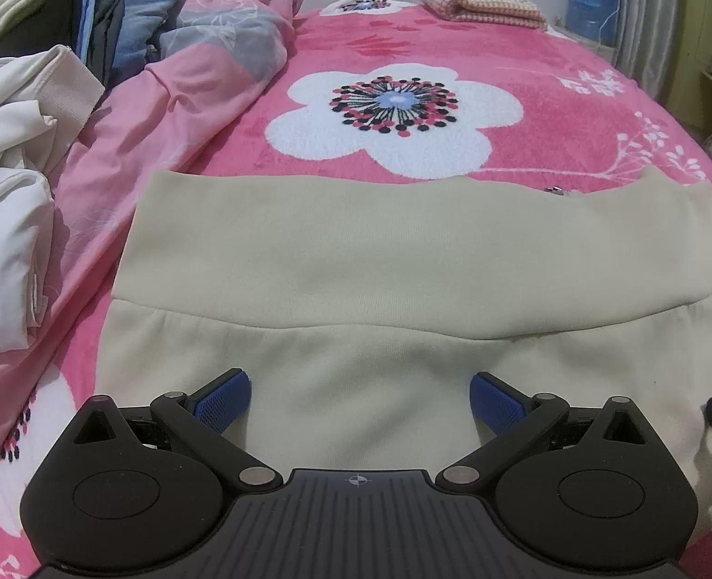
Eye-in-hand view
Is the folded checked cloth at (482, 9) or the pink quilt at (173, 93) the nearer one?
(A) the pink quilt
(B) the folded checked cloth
(A)
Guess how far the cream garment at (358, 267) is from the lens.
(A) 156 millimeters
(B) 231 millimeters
(A)
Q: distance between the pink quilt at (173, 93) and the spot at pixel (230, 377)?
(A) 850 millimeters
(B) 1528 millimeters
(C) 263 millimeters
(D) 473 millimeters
(C)
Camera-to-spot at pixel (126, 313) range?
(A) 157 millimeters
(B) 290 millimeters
(A)
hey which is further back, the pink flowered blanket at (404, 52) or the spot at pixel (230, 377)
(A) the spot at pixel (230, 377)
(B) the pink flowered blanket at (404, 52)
(B)
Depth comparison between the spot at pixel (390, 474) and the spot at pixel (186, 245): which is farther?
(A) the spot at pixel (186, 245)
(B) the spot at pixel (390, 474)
(A)
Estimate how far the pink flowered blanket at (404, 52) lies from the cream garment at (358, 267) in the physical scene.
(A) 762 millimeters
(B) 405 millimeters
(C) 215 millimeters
(B)
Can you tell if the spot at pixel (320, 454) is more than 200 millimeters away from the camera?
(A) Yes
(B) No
(B)
